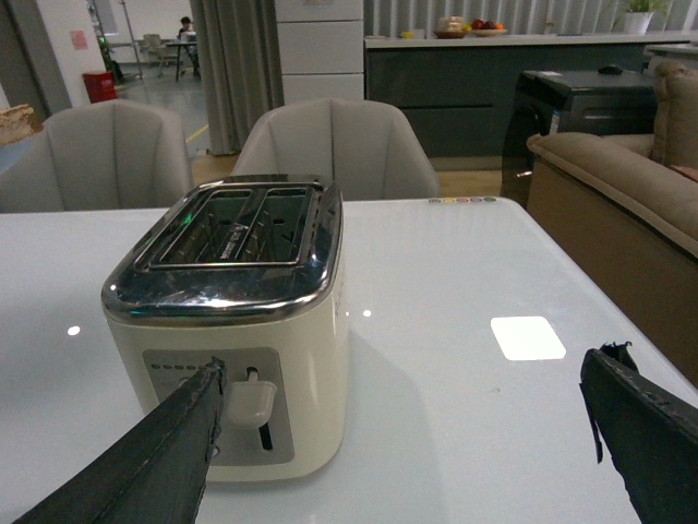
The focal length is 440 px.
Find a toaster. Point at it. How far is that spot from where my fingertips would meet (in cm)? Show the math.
Where the fingertips would meet: pixel (384, 364), depth ≈ 10.0 cm
Toaster: pixel (233, 318), depth ≈ 24.5 cm
Ahead = object depth − fingertip depth = 24.5 − 10.0 = 14.5 cm
Right of the fingertips ≈ -7.4 cm
Down from the fingertips ≈ 0.6 cm
Distance = √(ahead² + right² + down²) = √(14.5² + (-7.4)² + 0.6²) = 16.3 cm
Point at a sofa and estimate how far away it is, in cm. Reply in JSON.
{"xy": [610, 207], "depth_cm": 123.1}
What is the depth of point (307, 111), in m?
1.026
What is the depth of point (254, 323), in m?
0.247
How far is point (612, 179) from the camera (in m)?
1.242
